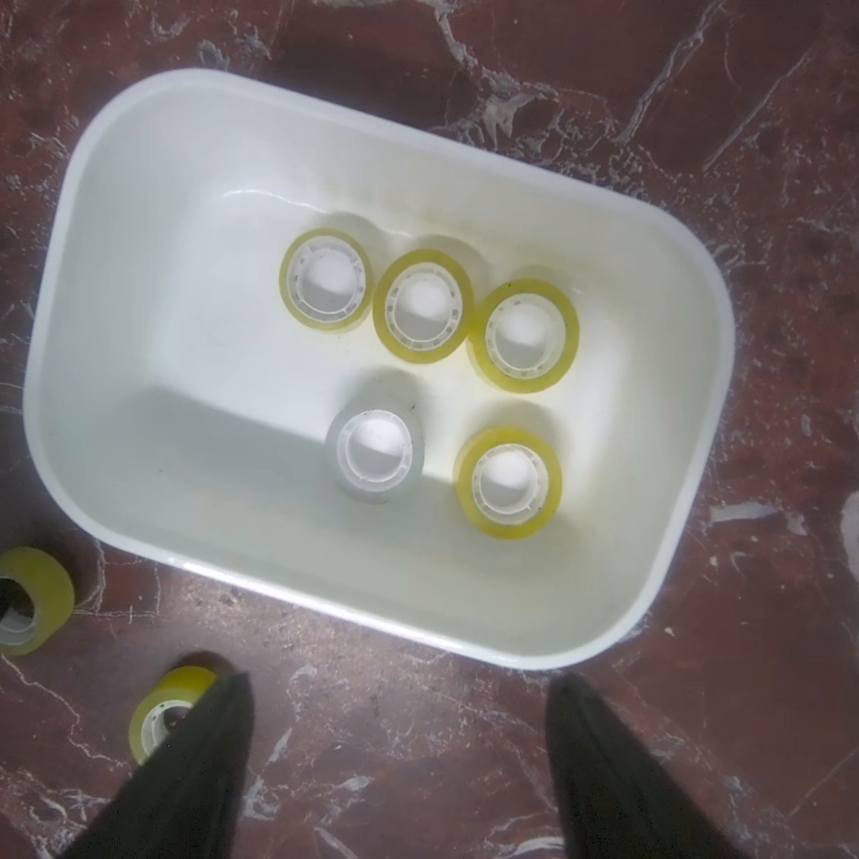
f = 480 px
Looking at the image, is the white storage tub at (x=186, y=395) situated on the gripper's left or right? Answer: left
Estimate how much forward motion is left before the fingertips draw even with the white storage tub. (in inches) Round it. Answer: 6
